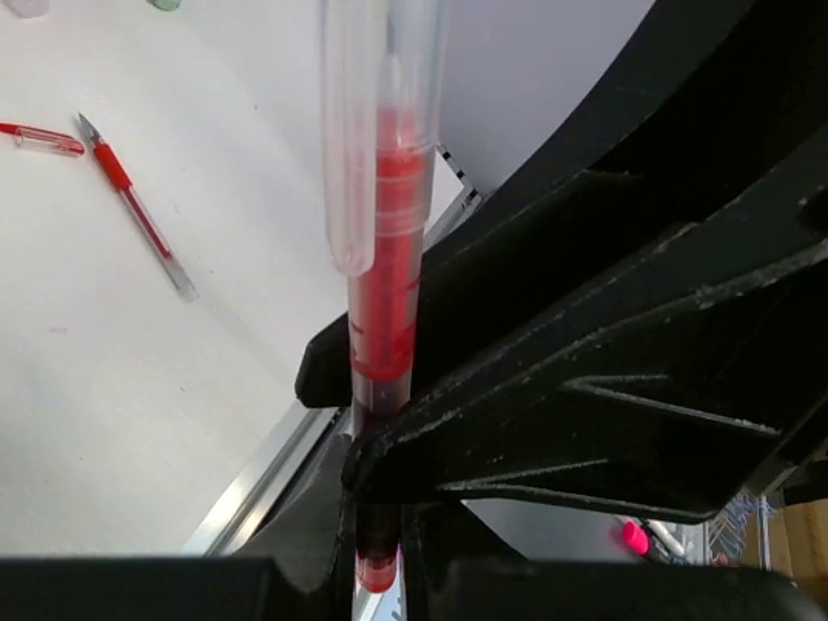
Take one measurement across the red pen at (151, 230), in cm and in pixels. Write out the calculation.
True size ≈ 13.5 cm
Endpoints: (79, 114), (193, 297)
Size in the image = sqrt((193 - 79)^2 + (297 - 114)^2) = 216 px
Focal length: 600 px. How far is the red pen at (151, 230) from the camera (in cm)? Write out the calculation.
Depth = focal length * true size / size in the image = 600 * 13.5 / 216 = 37.5 cm
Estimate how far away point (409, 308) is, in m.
0.09
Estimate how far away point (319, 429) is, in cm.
43.6
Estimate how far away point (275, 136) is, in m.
0.52
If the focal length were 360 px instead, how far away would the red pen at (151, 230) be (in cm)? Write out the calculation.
Depth = focal length * true size / size in the image = 360 * 13.5 / 216 = 22.5 cm
